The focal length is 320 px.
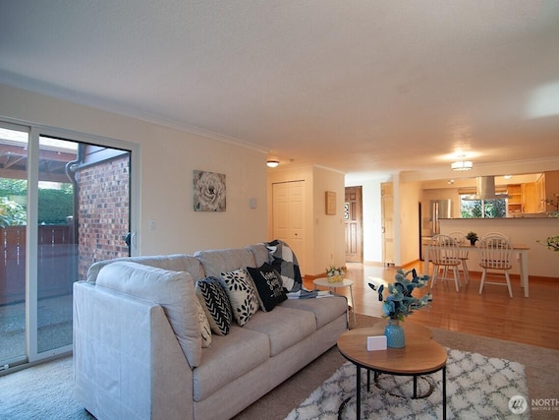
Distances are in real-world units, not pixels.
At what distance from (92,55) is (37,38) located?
301 mm

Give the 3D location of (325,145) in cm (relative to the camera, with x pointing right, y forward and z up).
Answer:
(70, 485, 98)

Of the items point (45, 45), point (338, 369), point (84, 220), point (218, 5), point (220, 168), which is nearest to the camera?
point (218, 5)

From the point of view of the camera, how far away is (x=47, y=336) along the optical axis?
2.93 meters

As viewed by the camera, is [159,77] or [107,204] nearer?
[159,77]

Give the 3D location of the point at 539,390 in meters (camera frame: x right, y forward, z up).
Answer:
(1.83, 2.23, -1.27)

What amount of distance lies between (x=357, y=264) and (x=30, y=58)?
303 inches

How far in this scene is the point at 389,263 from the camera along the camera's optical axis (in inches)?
318

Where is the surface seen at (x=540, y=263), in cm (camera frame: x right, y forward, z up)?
(516, 624, -105)

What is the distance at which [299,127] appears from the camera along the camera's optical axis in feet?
13.0

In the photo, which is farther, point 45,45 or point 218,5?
point 45,45

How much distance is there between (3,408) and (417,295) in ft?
15.6

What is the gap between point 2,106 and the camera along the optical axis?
8.50 feet

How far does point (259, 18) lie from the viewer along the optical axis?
70.9 inches

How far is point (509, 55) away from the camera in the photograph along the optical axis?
2.18 metres

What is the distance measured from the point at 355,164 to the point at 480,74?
4.14 meters

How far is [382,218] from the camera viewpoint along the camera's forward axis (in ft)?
27.1

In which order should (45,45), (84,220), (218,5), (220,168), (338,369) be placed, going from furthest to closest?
(220,168) → (84,220) → (338,369) → (45,45) → (218,5)

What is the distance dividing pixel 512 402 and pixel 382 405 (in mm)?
861

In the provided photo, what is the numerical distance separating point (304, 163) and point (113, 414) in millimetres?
5255

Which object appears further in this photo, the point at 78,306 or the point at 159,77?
the point at 159,77

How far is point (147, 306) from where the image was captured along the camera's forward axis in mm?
1643

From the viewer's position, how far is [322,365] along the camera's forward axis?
8.70 ft
